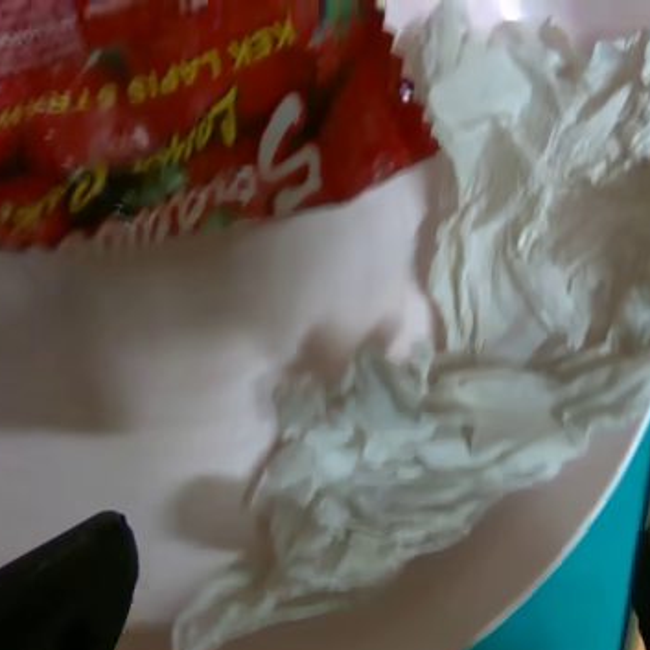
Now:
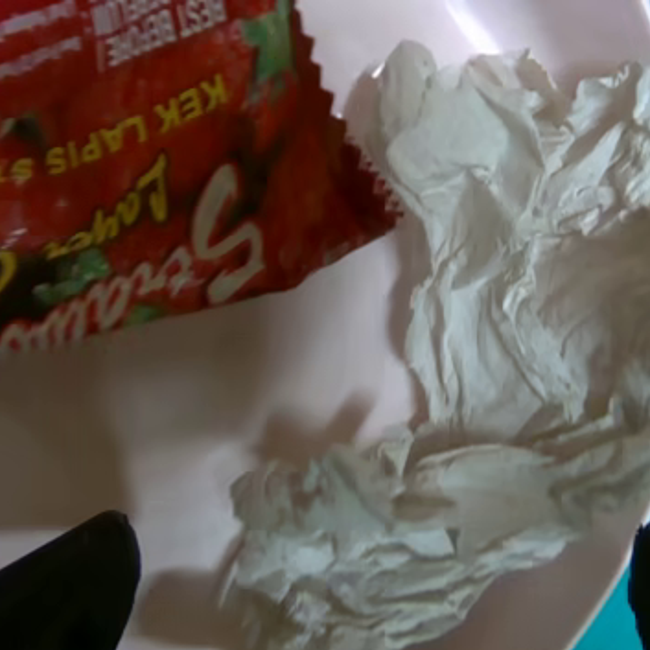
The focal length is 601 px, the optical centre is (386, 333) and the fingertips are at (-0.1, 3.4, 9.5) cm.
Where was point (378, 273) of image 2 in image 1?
[407, 213]
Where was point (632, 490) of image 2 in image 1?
[625, 411]
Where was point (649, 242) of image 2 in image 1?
[649, 191]
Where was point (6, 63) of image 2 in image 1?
[96, 3]
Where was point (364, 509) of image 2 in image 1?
[394, 406]
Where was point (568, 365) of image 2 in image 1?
[572, 299]
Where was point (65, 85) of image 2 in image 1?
[148, 23]
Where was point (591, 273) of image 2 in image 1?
[597, 218]
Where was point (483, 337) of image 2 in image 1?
[497, 275]
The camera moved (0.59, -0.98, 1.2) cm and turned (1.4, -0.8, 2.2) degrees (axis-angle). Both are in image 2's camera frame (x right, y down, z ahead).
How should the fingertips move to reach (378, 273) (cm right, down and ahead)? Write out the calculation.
In image 1: (407, 213)
Lens distortion: small
With the camera's turn undone = (407, 213) rotated by (-1.4, 0.8, -2.2) degrees = (411, 227)
Parallax in y = 227 − 273 = -46 px
Pixels from centre = 227 − 333 = -106 px
Depth = (focal length × move down − pixels from centre × move ahead) ÷ parallax = (601 × (-0.98) − (-106) × 1.2) ÷ (-46) = (-588.98 − (-127.2)) ÷ (-46) = -461.78 ÷ (-46) = 10.0 cm
Right of the camera = (x − centre x) × depth ÷ focal length = (378 − 386) × 10.0 ÷ 601 = -0.1 cm
Down from the camera = (y − centre y) × depth ÷ focal length = (273 − 333) × 10.0 ÷ 601 = -1.0 cm
From the fingertips = (right, down, depth) − fingertips = (-0.1, -1.0, 10.0) − (-0.1, 3.4, 9.5) = (0.0, -4.4, 0.5) cm
Is that point where the fingertips would close? no
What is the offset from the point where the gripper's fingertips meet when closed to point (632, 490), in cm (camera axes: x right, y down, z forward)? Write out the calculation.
In image 1: (625, 411)
Lens distortion: small
With the camera's turn undone = (625, 411) rotated by (-1.4, 0.8, -2.2) degrees = (639, 417)
Parallax in y = 417 − 490 = -73 px
Pixels from centre = 417 − 333 = 84 px
Depth = (focal length × move down − pixels from centre × move ahead) ÷ parallax = (601 × (-0.98) − 84 × 1.2) ÷ (-73) = (-588.98 − 100.8) ÷ (-73) = -689.78 ÷ (-73) = 9.4 cm
Right of the camera = (x − centre x) × depth ÷ focal length = (632 − 386) × 9.4 ÷ 601 = 3.8 cm
Down from the camera = (y − centre y) × depth ÷ focal length = (490 − 333) × 9.4 ÷ 601 = 2.5 cm
From the fingertips = (right, down, depth) − fingertips = (3.8, 2.5, 9.4) − (-0.1, 3.4, 9.5) = (3.9, -0.9, -0.1) cm
Is that point where the fingertips would close? maybe
